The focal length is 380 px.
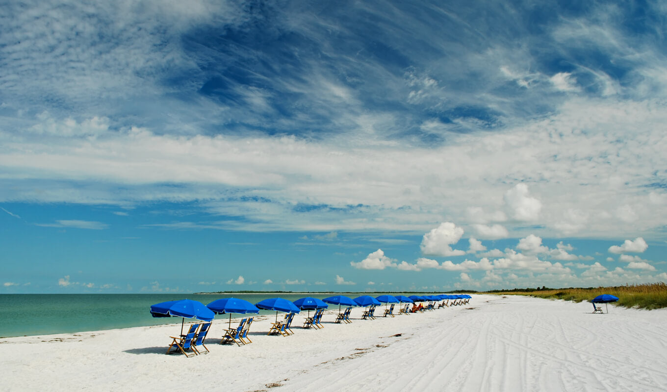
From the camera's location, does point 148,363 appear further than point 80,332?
No

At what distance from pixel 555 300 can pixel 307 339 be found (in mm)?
34624

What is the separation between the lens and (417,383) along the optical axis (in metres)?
5.70

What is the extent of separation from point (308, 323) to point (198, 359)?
8.37 m

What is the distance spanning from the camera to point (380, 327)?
62.1 feet

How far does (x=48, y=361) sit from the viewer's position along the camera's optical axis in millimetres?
10305

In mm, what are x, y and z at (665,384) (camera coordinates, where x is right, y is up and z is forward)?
(4681, -2660, 5320)

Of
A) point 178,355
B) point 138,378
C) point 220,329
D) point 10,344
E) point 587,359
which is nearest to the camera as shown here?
point 587,359

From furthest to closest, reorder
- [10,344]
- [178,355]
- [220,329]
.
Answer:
[220,329], [10,344], [178,355]

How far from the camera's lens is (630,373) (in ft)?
19.5

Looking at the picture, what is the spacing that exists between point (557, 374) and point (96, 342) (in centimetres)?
1520

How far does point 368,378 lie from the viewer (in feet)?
20.8

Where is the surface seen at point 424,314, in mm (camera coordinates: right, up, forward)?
(7155, -9265, 29500)

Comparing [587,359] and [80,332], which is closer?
[587,359]

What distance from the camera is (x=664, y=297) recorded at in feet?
59.7

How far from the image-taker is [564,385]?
5312 mm

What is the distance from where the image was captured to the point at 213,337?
14617mm

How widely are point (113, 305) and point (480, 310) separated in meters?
52.7

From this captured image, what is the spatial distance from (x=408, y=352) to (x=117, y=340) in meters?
11.4

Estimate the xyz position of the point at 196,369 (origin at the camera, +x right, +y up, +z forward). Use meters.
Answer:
(-3.31, -4.21, 9.14)

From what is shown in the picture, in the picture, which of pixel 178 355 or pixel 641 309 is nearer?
pixel 178 355

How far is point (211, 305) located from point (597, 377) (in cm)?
1033

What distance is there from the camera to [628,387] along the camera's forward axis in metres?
5.12
